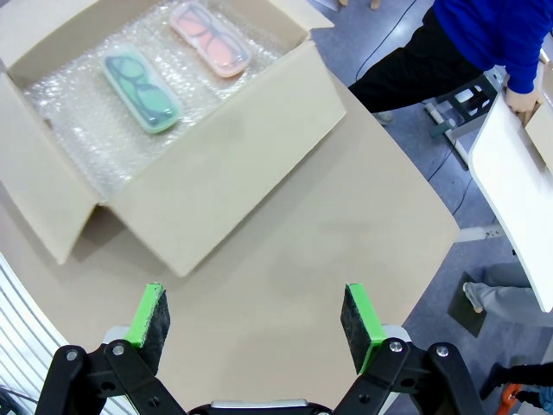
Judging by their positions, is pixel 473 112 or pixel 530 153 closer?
pixel 530 153

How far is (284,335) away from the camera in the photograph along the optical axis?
1.382ft

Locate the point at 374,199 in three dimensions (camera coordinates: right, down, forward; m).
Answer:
(0.161, -0.024, 0.497)

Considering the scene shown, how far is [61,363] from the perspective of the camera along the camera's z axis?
0.083 meters

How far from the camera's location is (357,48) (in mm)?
1640

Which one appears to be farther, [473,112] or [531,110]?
[473,112]

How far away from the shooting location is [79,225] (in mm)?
295

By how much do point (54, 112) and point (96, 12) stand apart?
0.161 metres

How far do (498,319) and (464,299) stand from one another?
0.430m

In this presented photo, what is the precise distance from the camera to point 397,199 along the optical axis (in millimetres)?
511

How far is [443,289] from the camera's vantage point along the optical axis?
1.572m

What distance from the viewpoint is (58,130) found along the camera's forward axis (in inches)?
13.65

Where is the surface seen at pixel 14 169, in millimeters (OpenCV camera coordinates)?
(-338, -58, 296)

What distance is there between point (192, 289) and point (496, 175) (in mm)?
724

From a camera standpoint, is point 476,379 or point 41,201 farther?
point 476,379

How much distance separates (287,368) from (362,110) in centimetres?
44.5

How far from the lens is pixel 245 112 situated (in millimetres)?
371

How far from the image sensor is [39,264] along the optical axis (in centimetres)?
33.9

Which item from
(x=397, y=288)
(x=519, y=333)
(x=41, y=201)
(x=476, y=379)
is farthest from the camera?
(x=519, y=333)

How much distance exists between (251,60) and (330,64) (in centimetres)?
130.8

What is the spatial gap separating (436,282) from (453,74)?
1184mm

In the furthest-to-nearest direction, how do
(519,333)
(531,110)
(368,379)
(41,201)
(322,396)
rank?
(519,333) → (531,110) → (322,396) → (41,201) → (368,379)

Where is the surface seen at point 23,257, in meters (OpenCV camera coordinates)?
(-0.355, 0.061, 0.333)
